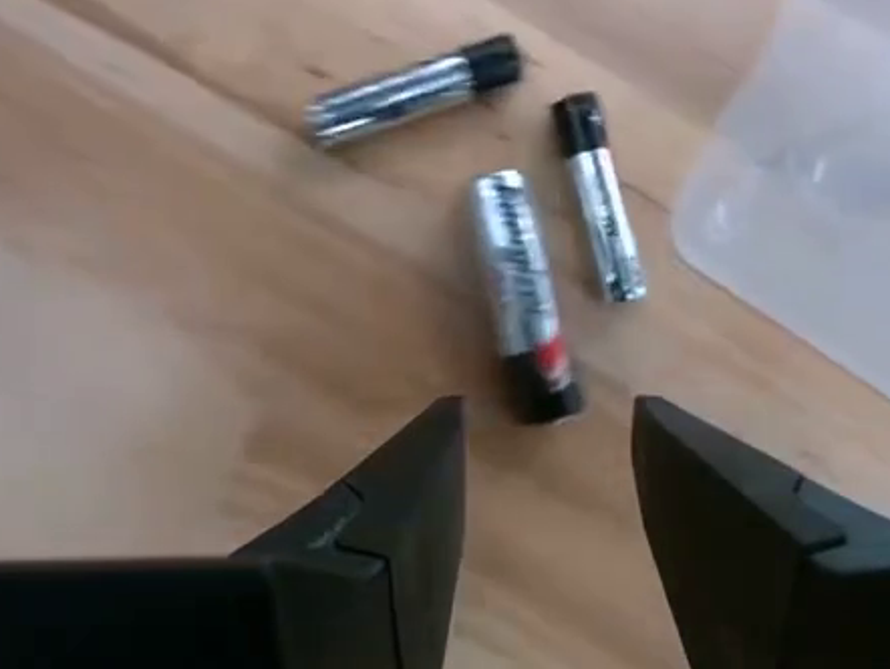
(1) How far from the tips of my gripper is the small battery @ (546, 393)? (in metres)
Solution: ~0.02 metres
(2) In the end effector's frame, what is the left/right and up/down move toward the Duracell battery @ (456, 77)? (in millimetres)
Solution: Left: 19 millimetres, up: 54 millimetres
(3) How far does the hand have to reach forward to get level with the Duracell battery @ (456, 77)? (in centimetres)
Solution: ~4 centimetres
